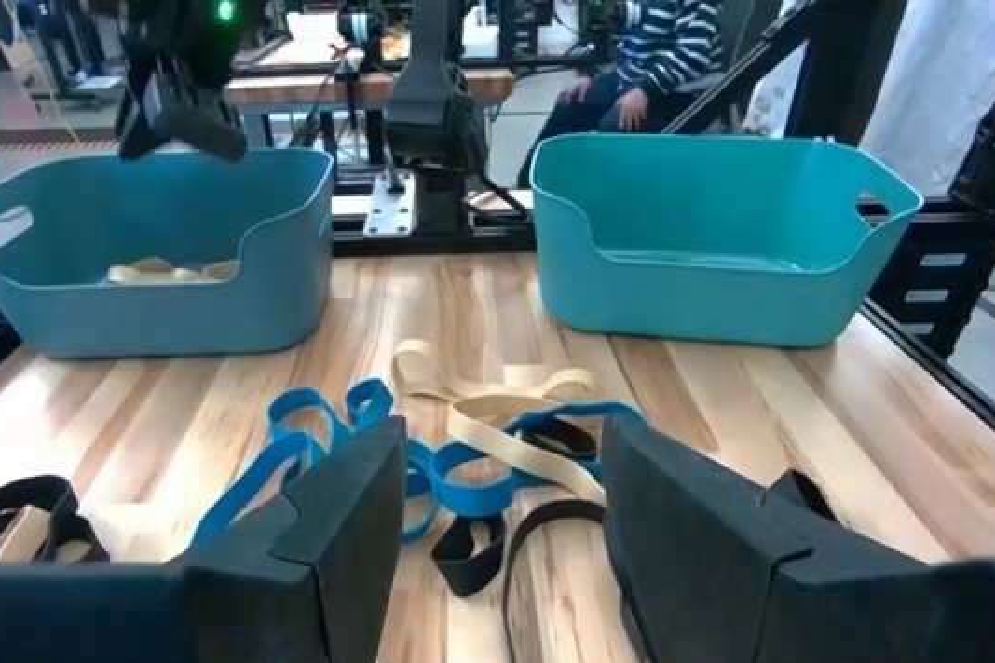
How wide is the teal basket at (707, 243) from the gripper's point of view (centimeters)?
25.1 cm
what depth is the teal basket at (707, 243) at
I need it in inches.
24.2 in
